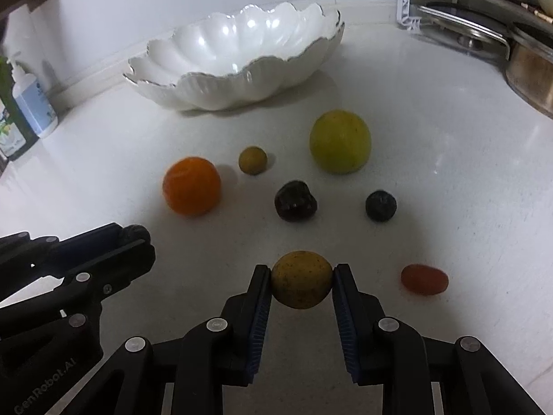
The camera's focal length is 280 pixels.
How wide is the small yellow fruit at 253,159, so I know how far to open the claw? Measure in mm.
It measures about 23 mm.

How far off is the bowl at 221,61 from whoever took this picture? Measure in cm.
Roughly 37.8 cm.

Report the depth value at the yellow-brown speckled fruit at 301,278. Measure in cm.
Roughly 10.8 cm from the viewpoint.

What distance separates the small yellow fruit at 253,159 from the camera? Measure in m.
0.214 m, roughly.

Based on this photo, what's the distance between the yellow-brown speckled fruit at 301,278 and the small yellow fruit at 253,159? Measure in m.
Around 0.128 m.

